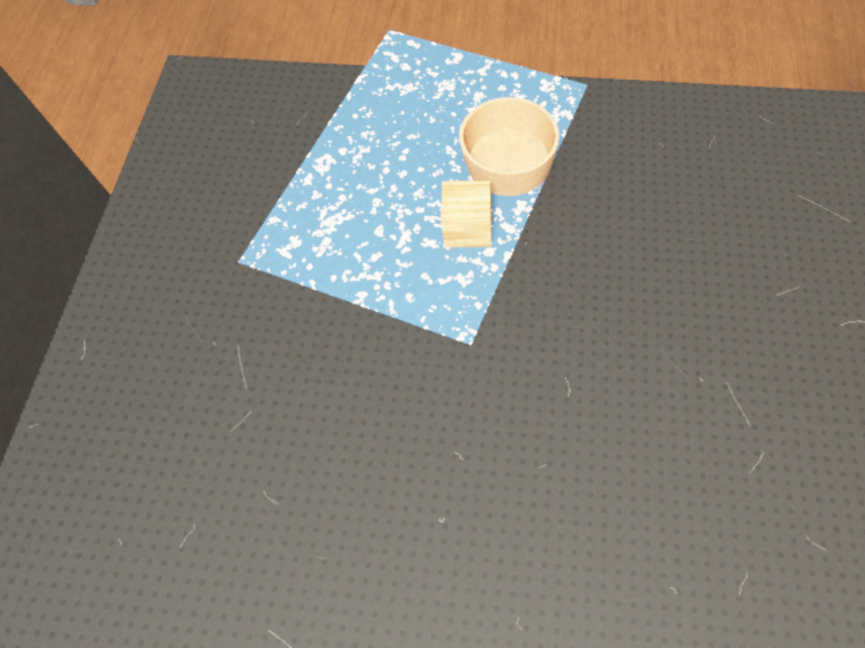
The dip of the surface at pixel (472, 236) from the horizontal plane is 90 deg.
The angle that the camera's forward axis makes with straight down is 27 deg.
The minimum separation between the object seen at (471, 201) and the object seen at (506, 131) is 0.01m.
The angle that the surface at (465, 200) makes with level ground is 0 deg.
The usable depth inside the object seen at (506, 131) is 0.03m.
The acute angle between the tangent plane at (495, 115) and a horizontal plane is 83 deg.
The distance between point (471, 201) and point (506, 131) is 0.11m.
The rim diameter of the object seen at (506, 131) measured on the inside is 0.08m.
